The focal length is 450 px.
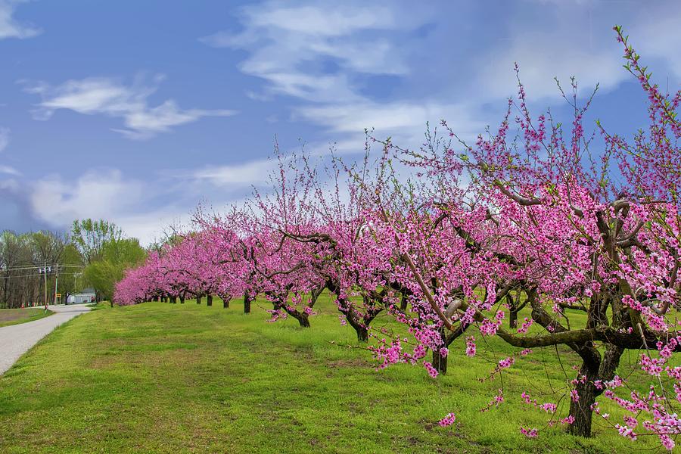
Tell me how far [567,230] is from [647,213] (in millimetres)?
1245

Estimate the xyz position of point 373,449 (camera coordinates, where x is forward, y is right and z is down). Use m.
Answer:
(7.73, 0.56, 3.78)

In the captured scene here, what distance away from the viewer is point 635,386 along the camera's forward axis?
12391 mm

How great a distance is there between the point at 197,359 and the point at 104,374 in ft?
10.4

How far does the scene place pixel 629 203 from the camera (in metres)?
5.14

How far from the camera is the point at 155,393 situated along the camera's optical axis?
460 inches

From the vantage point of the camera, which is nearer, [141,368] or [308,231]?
[141,368]

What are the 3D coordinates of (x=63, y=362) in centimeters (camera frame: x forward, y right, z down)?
(1599, -975, 476)

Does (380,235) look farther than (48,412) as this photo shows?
No

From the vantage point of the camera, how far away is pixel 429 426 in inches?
347

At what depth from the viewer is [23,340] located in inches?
946

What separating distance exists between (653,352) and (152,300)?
68996 mm

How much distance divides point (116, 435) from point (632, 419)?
8557mm

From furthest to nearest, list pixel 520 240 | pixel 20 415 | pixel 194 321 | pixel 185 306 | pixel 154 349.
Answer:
pixel 185 306, pixel 194 321, pixel 154 349, pixel 20 415, pixel 520 240

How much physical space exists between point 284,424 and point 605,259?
21.7 feet

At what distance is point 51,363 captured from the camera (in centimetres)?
1580

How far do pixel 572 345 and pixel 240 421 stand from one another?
6.40 metres

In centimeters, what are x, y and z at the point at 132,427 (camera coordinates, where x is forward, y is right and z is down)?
(909, -416, 402)

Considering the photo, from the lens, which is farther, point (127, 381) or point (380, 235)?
point (127, 381)

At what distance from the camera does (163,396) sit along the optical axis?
37.4 ft

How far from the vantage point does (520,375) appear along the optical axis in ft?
43.3

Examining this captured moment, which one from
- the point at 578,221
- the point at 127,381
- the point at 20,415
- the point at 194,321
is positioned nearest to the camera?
the point at 578,221

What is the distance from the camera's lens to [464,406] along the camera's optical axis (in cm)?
978
